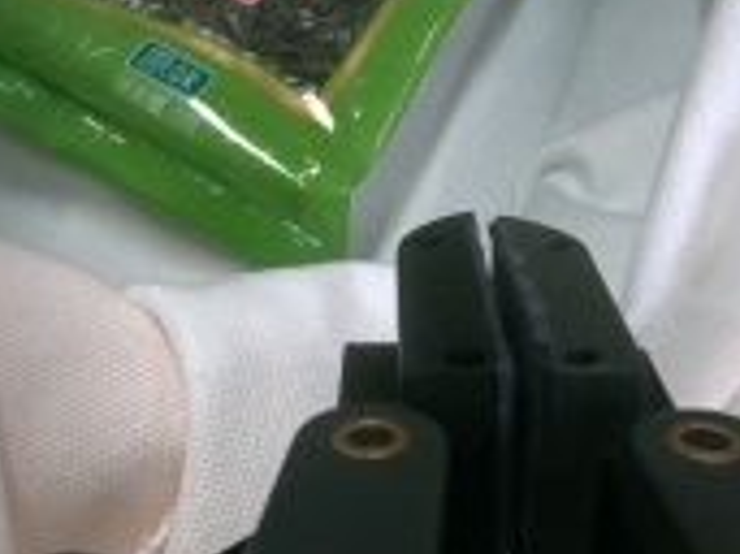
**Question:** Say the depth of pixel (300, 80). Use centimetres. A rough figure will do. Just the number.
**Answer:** 16

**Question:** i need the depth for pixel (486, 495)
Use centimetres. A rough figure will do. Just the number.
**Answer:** 8

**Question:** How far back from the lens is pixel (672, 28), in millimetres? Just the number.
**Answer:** 186

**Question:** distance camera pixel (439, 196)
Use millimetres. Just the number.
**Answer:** 181

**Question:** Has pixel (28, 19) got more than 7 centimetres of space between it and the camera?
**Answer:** yes

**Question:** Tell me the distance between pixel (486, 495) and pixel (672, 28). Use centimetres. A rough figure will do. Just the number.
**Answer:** 13

